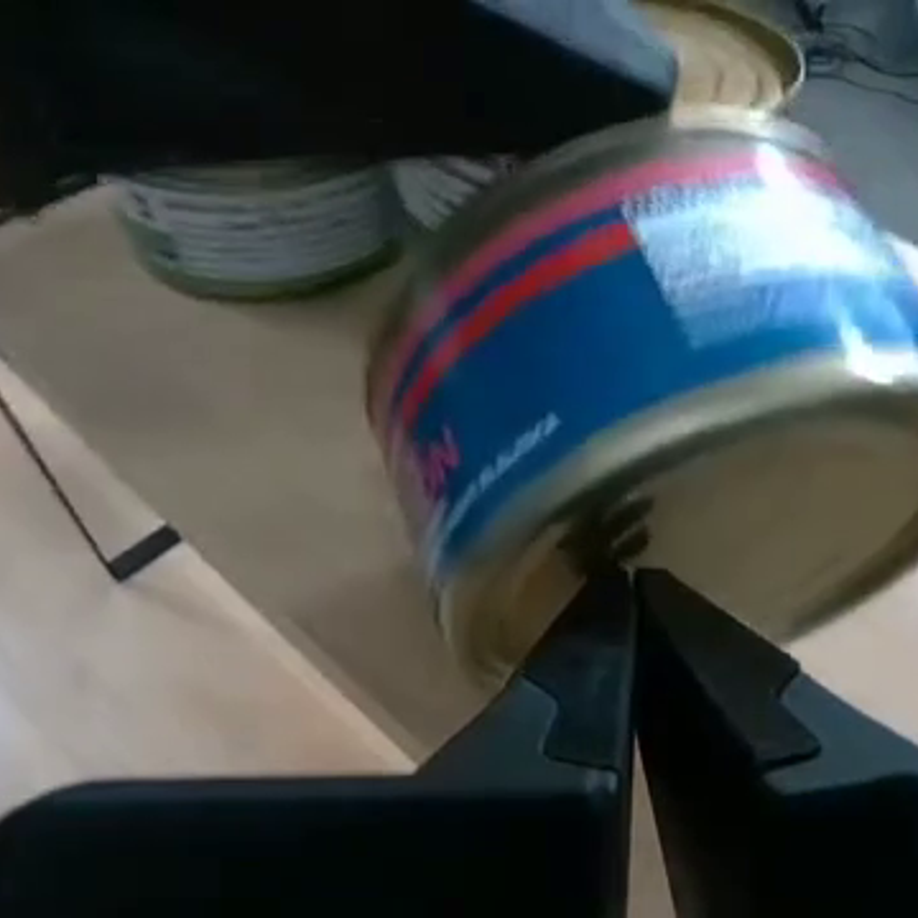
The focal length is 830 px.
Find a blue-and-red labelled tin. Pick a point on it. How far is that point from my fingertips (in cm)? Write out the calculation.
Where the fingertips would meet: at (643, 602), depth ≈ 10.9 cm
Blue-and-red labelled tin: at (666, 353), depth ≈ 9.0 cm
Forward = object depth - fingertip depth = 9.0 - 10.9 = -1.9 cm
Right of the fingertips ≈ 0.1 cm
Down from the fingertips ≈ -3.0 cm
Straight-line distance = √(forward² + right² + down²) = √((-1.9)² + 0.1² + (-3.0)²) = 3.6 cm
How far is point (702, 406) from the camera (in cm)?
8.7
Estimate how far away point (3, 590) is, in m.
0.316
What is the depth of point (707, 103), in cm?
15.3
